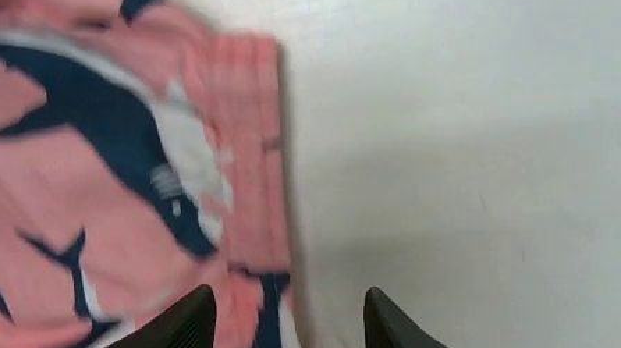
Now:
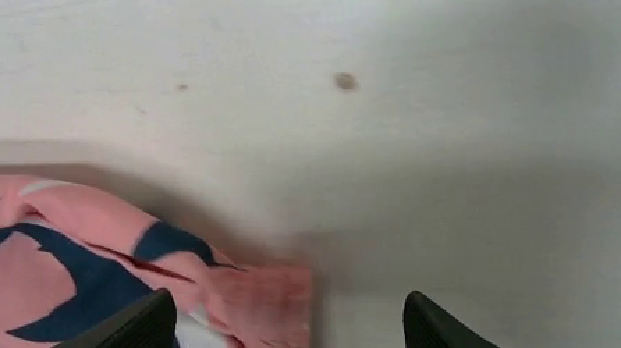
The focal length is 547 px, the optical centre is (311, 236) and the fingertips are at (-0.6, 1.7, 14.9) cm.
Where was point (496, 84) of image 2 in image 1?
out of view
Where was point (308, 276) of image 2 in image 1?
[271, 36]
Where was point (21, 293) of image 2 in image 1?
out of view
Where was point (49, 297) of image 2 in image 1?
[14, 107]
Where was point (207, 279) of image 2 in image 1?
[181, 40]
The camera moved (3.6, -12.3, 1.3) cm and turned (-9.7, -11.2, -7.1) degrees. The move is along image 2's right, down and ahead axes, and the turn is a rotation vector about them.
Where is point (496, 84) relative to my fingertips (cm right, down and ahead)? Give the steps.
Match in image 1: out of view, so can't triangulate
Depth ~ 14.4 cm
Right of the camera = (x - centre x) * depth / focal length = (496 - 311) * 14.4 / 547 = 4.9 cm
Down from the camera = (y - centre y) * depth / focal length = (84 - 236) * 14.4 / 547 = -4.0 cm
From the fingertips = (right, down, depth) - fingertips = (4.9, -4.0, 14.4) - (-0.6, 1.7, 14.9) = (5.5, -5.7, -0.5) cm
Between the fingers? no
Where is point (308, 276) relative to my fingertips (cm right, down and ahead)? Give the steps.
Match in image 1: (271, 36)
Lens distortion: small
Corrected for the turn = (271, 36) rotated by (9.7, 11.2, 7.1) degrees = (413, -77)
Disparity in y = -77 - 276 = -353 px
Pixels from centre = -77 - 236 = -313 px
Depth = (focal length * move down - pixels from centre * move ahead) / disparity = (547 * (-12.3) - (-313) * 1.3) / (-353) = (-6728.1 - (-406.9)) / (-353) = -6321.2 / (-353) = 17.9 cm
Right of the camera = (x - centre x) * depth / focal length = (308 - 311) * 17.9 / 547 = -0.1 cm
Down from the camera = (y - centre y) * depth / focal length = (276 - 236) * 17.9 / 547 = 1.3 cm
From the fingertips = (right, down, depth) - fingertips = (-0.1, 1.3, 17.9) - (-0.6, 1.7, 14.9) = (0.5, -0.4, 3.0) cm
Between the fingers? no
